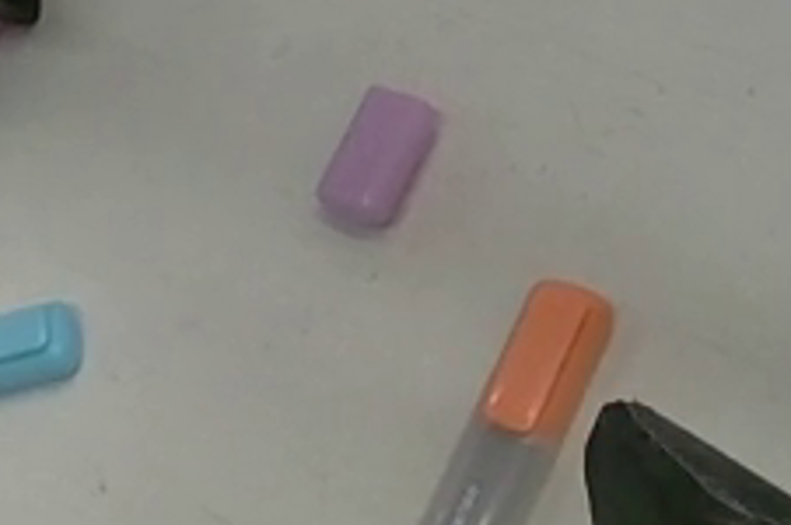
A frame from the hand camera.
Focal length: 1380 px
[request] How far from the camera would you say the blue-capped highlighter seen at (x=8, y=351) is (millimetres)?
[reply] Maybe 411 mm.
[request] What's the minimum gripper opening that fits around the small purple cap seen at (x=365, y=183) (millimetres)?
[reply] Just about 25 mm.
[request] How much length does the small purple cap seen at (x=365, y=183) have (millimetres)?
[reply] 43 mm, roughly.
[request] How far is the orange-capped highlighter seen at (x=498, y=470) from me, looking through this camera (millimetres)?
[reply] Its depth is about 367 mm.
